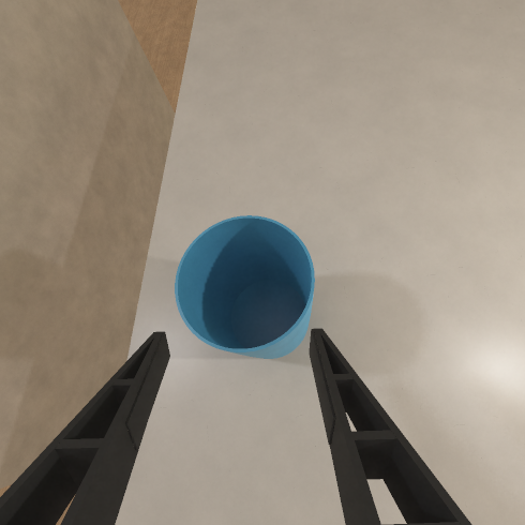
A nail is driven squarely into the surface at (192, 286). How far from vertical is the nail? 90 deg
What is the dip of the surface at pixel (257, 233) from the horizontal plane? 90 deg
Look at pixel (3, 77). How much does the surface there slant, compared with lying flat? 90 deg
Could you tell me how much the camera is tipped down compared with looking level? 68 deg
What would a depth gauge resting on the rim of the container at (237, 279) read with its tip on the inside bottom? 15.5 cm
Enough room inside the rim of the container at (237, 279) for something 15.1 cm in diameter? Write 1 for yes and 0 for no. 0
